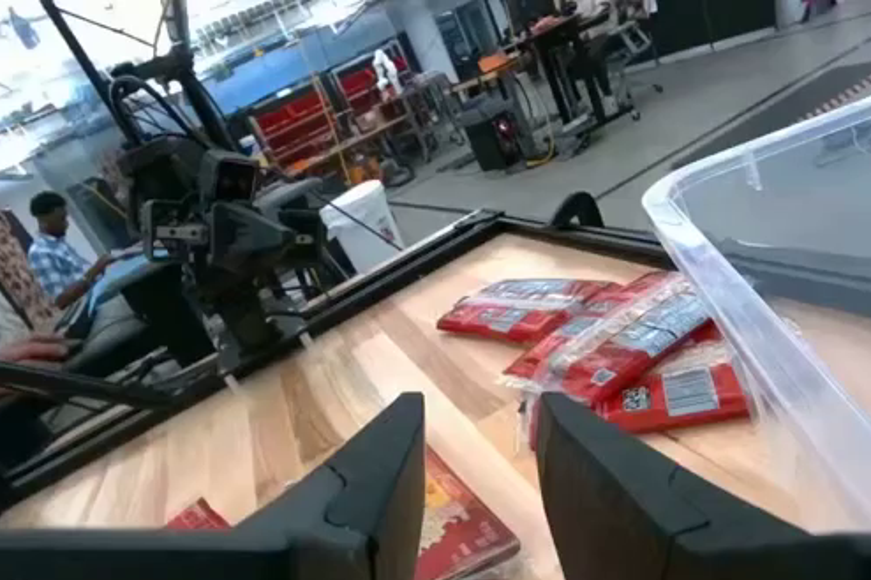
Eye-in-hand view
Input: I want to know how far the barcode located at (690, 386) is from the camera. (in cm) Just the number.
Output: 33.9
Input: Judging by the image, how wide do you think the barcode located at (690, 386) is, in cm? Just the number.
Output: 2.8
